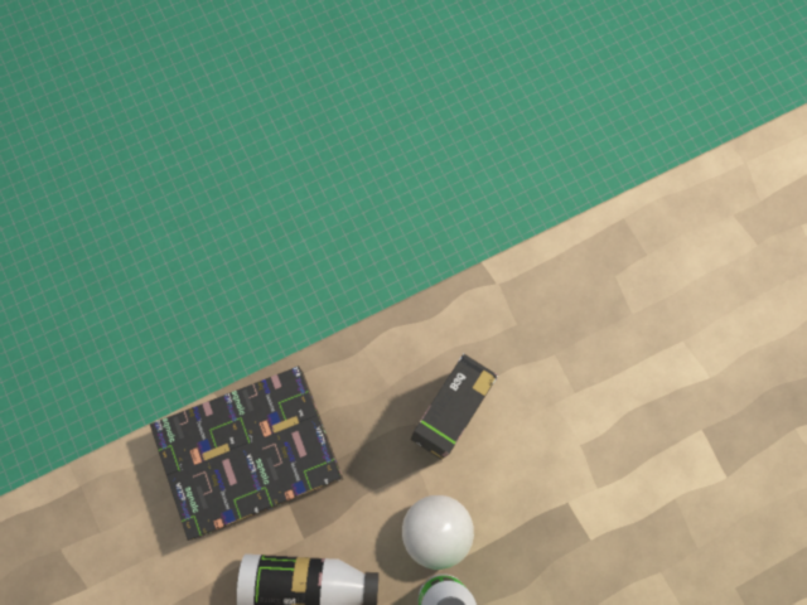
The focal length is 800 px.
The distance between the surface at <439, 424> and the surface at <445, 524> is 95 mm.
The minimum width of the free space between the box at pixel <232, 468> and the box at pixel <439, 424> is 75 mm.
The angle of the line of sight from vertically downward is 14°.
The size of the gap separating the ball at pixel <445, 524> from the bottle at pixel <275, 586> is 32 mm.
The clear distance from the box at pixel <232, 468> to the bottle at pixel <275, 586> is 30 mm.
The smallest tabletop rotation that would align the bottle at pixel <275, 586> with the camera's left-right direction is 3°.
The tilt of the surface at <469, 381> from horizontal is 0°.
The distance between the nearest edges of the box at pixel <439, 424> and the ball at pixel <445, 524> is 34 mm.
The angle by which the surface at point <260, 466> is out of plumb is 90°.
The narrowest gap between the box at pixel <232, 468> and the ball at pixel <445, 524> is 69 mm.
